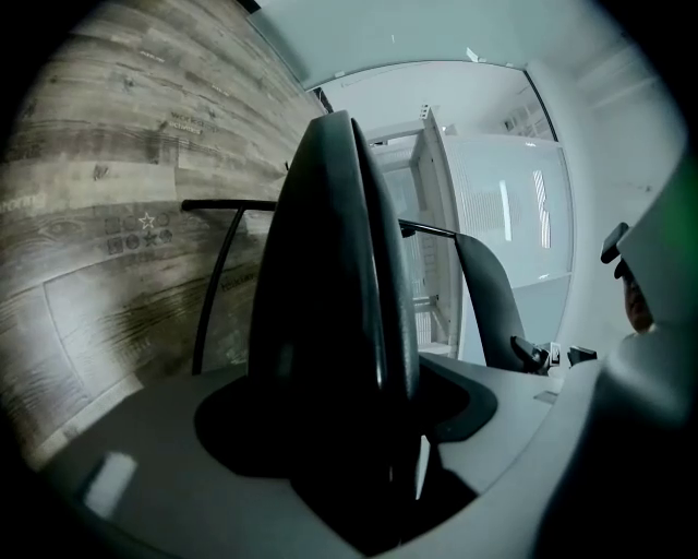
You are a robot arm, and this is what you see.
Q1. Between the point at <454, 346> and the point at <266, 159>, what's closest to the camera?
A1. point at <266, 159>

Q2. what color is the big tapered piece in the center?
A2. It's black.

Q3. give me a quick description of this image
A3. A sideways fisheye view of a room with a wood-plank-look floor on the left, pale glass-like panels behind, and a large black tapered piece in the middle.

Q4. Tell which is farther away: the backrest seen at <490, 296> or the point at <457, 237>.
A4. point at <457, 237>

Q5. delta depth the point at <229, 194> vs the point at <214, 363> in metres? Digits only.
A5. 0.099

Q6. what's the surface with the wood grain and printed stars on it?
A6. the floor

